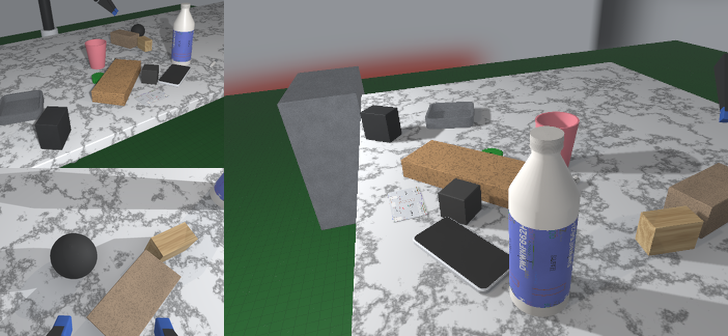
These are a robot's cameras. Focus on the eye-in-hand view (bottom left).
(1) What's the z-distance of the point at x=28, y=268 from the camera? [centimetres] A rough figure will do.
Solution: 27
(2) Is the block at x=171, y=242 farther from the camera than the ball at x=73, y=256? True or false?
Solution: true
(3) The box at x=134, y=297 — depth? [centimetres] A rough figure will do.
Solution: 21
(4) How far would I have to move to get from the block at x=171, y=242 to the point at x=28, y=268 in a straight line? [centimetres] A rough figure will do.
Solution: 23
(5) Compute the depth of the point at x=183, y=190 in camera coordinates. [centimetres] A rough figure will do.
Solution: 35
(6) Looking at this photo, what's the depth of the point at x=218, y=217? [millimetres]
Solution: 329
